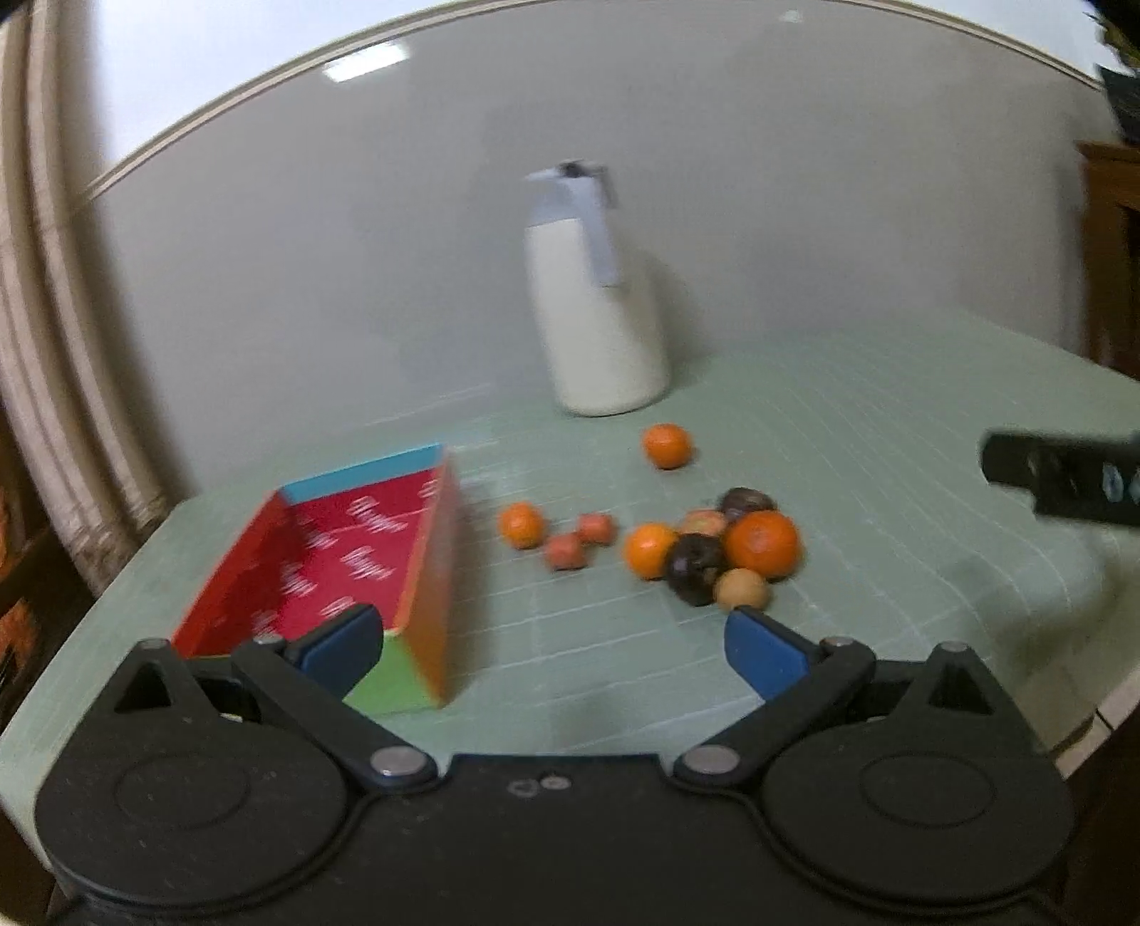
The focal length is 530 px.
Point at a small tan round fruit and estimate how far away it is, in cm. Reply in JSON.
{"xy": [738, 586], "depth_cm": 25.8}
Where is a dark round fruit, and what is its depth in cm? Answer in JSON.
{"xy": [695, 560], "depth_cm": 27.4}
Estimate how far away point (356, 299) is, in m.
0.624
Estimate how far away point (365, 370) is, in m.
0.665
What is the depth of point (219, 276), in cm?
58.6
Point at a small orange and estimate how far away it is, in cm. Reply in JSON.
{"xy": [647, 545], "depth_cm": 29.9}
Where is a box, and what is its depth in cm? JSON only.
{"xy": [365, 532], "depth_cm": 44.3}
